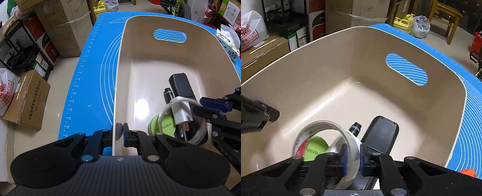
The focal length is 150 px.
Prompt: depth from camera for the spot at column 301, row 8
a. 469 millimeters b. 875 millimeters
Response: b. 875 millimeters

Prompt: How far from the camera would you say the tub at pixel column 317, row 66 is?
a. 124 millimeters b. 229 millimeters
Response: b. 229 millimeters

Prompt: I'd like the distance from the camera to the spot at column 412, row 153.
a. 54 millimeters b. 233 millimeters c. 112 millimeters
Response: b. 233 millimeters

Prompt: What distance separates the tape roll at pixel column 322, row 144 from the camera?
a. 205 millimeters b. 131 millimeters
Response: a. 205 millimeters

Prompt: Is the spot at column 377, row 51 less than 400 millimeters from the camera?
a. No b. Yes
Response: b. Yes

